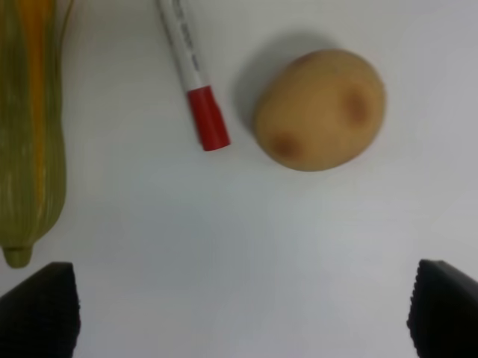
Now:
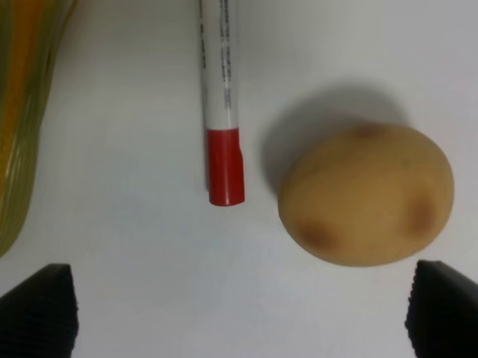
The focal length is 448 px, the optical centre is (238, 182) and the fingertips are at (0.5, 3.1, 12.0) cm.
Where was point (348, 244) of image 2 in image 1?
[310, 147]
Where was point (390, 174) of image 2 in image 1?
[325, 82]
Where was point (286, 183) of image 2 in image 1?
[255, 115]
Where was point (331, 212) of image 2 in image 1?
[290, 123]
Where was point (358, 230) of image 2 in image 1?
[313, 132]
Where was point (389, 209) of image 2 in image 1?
[331, 108]
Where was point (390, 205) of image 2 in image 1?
[331, 105]
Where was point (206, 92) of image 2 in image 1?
[178, 62]
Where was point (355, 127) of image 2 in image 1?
[295, 59]
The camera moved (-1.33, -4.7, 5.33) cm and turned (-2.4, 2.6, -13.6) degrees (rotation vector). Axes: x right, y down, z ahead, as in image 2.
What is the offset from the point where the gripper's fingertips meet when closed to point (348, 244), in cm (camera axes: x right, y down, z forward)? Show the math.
In image 1: (310, 147)
Lens distortion: small
Without the rotation = (310, 147) rotated by (2.4, -2.6, 13.6) degrees = (298, 144)
Shift in y = 144 - 244 = -100 px
Pixels from centre = 144 - 182 = -38 px
Depth = (focal length · move down - pixels from centre · move ahead) / shift = (448 · (-4.7) - (-38) · 5.33) / (-100) = (-2105.6 - (-202.54)) / (-100) = -1903.06 / (-100) = 19.0 cm
Right of the camera = (x - centre x) · depth / focal length = (348 - 238) · 19.0 / 448 = 4.7 cm
Down from the camera = (y - centre y) · depth / focal length = (244 - 182) · 19.0 / 448 = 2.6 cm
Offset = (right, down, depth) - fingertips = (4.7, 2.6, 19.0) - (0.5, 3.1, 12.0) = (4.2, -0.5, 7.0) cm
Between the fingers? no
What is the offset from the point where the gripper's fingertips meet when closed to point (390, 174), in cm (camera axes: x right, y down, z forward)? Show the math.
In image 1: (325, 82)
Lens distortion: small
Without the rotation = (325, 82) rotated by (2.4, -2.6, 13.6) degrees = (328, 84)
Shift in y = 84 - 174 = -90 px
Pixels from centre = 84 - 182 = -98 px
Depth = (focal length · move down - pixels from centre · move ahead) / shift = (448 · (-4.7) - (-98) · 5.33) / (-90) = (-2105.6 - (-522.34)) / (-90) = -1583.26 / (-90) = 17.6 cm
Right of the camera = (x - centre x) · depth / focal length = (390 - 238) · 17.6 / 448 = 6.0 cm
Down from the camera = (y - centre y) · depth / focal length = (174 - 182) · 17.6 / 448 = -0.3 cm
Offset = (right, down, depth) - fingertips = (6.0, -0.3, 17.6) - (0.5, 3.1, 12.0) = (5.5, -3.4, 5.6) cm
Between the fingers? no
